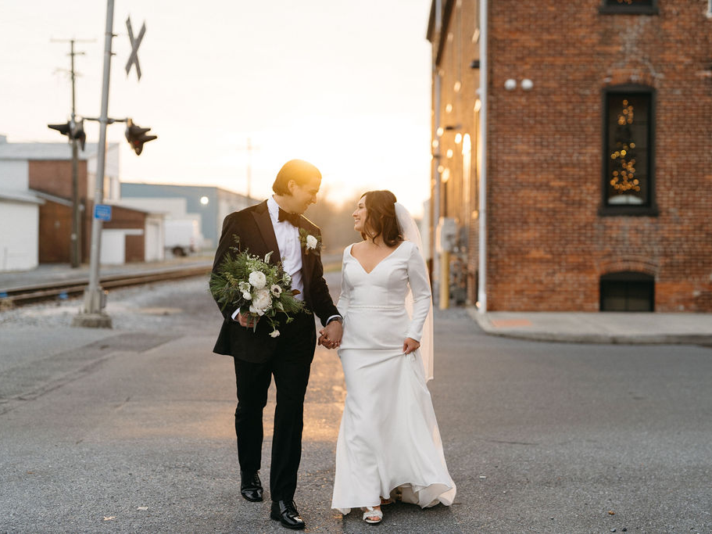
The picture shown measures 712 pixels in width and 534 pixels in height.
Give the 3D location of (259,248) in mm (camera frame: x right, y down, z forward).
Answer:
(-529, -103, 4301)

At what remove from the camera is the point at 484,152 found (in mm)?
15833

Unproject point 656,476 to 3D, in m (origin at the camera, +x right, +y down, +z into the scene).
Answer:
(1.95, 1.36, 5.03)

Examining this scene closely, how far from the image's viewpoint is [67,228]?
1839 inches

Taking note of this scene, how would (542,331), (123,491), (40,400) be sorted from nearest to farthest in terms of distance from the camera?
(123,491) → (40,400) → (542,331)

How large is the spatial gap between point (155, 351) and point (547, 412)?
19.3 feet

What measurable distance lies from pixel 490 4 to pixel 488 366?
919 cm

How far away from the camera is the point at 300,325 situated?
431 centimetres

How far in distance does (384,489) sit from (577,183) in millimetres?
12622

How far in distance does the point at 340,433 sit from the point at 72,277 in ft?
102

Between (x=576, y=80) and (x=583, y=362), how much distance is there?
25.5 feet

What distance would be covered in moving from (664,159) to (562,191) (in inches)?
83.2

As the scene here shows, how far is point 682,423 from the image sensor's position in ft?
21.5

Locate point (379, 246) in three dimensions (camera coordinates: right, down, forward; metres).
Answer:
(0.14, -0.12, 4.49)

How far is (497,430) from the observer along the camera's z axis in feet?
20.8

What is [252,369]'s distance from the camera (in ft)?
14.1

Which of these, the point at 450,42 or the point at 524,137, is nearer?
the point at 524,137

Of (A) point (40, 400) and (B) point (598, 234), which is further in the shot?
(B) point (598, 234)

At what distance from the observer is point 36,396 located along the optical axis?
7546 millimetres

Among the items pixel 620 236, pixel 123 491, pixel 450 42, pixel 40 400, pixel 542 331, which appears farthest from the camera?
pixel 450 42

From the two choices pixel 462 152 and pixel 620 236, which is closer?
pixel 620 236

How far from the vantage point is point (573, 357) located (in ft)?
34.2

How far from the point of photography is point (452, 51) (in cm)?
2683
